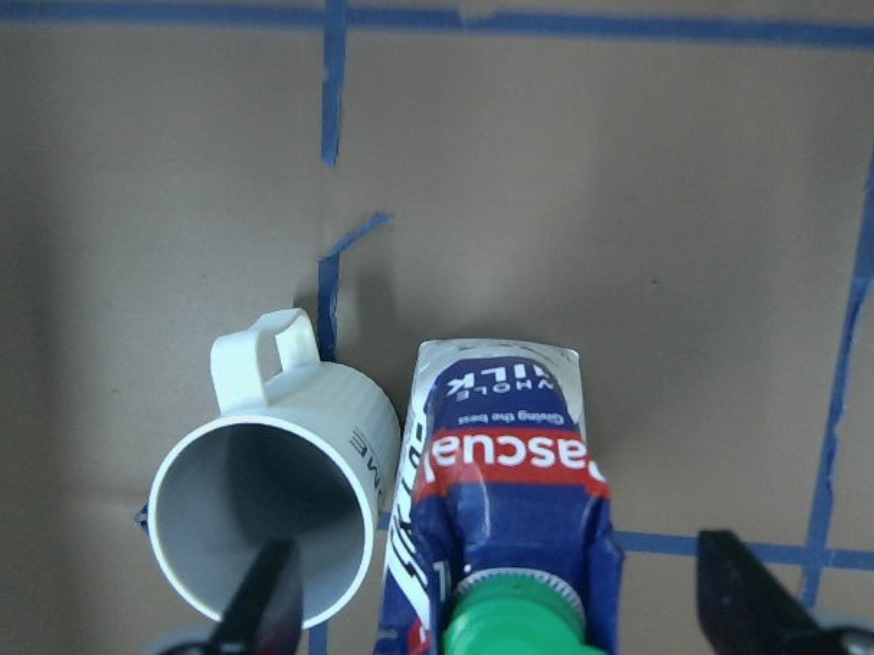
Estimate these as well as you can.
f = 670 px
[INFO] depth reading for the cup at pixel (295, 461): 13.0 in
[INFO] L/R of the cup at pixel (295, 461) w.r.t. gripper: left
